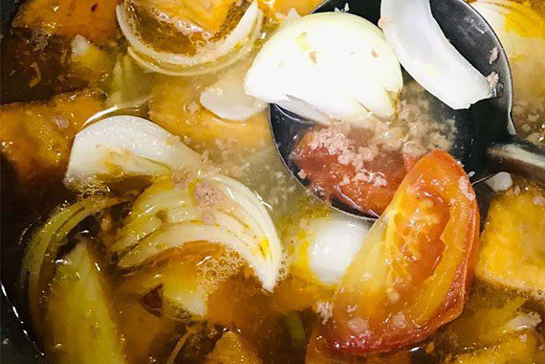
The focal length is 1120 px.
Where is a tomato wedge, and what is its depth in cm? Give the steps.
Position in the image: (410, 263)
Opposite edges: (359, 353), (462, 168)
Apparent span = sqrt((462 - 359)^2 + (353 - 168)^2) = 212 px
Physical span ≈ 7.3 cm
Distance from the camera = focal length * physical span / apparent span = 1120 * 7.3 / 212 = 38.6 cm
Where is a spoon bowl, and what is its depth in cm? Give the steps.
Position in the image: (466, 120)
Opposite edges: (269, 110), (508, 66)
Apparent span = sqrt((508 - 269)^2 + (110 - 66)^2) = 243 px
Physical span ≈ 8.9 cm
Distance from the camera = focal length * physical span / apparent span = 1120 * 8.9 / 243 = 41.0 cm
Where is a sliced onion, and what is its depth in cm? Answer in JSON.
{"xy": [88, 336], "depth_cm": 38.4}
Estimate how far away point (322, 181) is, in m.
0.404
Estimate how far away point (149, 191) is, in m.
0.402
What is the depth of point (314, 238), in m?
0.401
